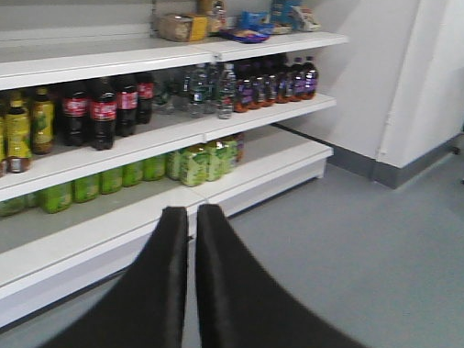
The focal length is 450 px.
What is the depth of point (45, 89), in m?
1.386
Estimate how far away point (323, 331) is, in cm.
6.6
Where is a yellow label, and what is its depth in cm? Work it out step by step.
Position in the image: (17, 122)
Opposite edges: (17, 114), (19, 157)
Apparent size = sqrt((19 - 17)**2 + (157 - 114)**2) = 43 px
Real size ~ 11.9 cm
Depth = focal length * real size / apparent size = 450 * 11.9 / 43 = 124.5 cm
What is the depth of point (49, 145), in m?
1.405
